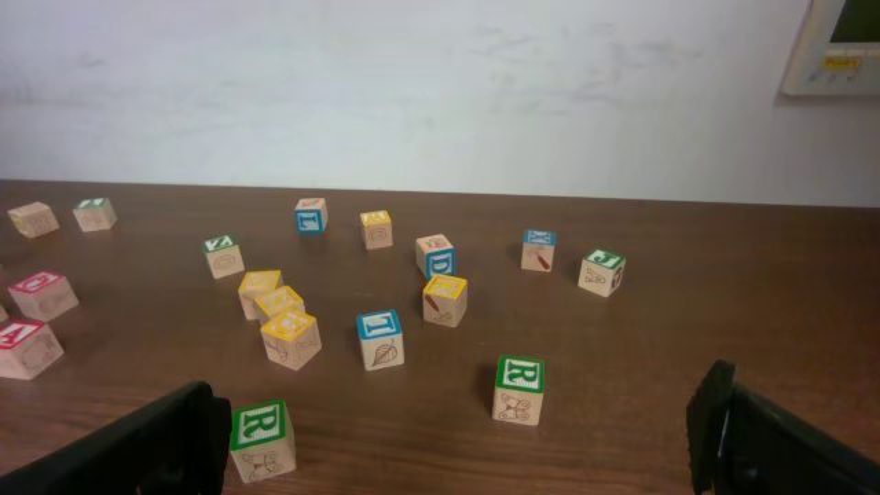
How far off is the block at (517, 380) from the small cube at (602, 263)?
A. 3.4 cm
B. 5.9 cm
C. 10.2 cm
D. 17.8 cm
D.
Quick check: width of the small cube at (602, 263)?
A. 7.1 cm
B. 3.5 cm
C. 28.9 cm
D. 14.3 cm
B.
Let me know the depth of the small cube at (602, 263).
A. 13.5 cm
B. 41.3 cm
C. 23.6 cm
B.
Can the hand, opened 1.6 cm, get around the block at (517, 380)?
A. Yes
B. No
B.
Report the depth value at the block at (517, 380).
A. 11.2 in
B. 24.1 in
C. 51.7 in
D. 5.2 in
A.
